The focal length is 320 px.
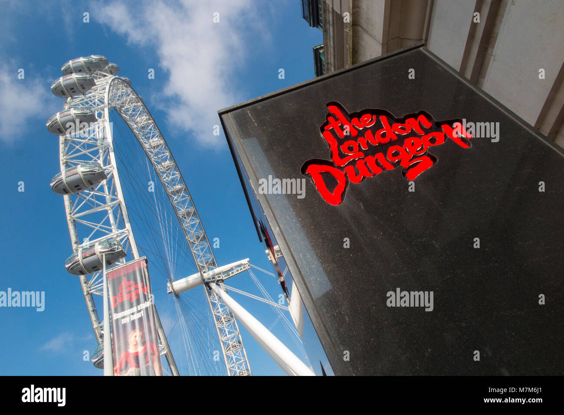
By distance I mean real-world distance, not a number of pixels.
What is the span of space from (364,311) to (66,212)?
21560 mm

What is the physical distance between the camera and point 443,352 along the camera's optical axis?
2.70m

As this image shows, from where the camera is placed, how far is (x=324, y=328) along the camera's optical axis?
2.95 metres

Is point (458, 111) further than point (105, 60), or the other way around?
point (105, 60)

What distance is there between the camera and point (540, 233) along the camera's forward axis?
329cm

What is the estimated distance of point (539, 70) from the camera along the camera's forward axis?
16.6ft

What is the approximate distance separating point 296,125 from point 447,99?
2.19 meters

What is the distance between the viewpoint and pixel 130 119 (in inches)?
1076

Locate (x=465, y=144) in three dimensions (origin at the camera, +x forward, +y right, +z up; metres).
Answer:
(4.20, 2.38, 0.82)

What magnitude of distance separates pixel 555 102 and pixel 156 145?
29.3m

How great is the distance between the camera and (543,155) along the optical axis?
3840 millimetres

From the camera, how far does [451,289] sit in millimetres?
3043

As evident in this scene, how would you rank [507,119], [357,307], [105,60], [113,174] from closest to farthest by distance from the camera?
[357,307], [507,119], [113,174], [105,60]

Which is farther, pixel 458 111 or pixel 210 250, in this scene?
pixel 210 250

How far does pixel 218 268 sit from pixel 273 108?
24421mm

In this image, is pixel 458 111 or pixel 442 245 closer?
pixel 442 245

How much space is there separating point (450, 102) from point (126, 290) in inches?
527

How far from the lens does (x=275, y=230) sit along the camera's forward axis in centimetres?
359

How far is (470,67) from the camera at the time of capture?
6.37m

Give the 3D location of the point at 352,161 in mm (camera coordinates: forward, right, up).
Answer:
(4148, 906, 591)

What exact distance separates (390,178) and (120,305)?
495 inches

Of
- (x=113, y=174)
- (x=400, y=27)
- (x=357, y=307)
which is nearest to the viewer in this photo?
(x=357, y=307)
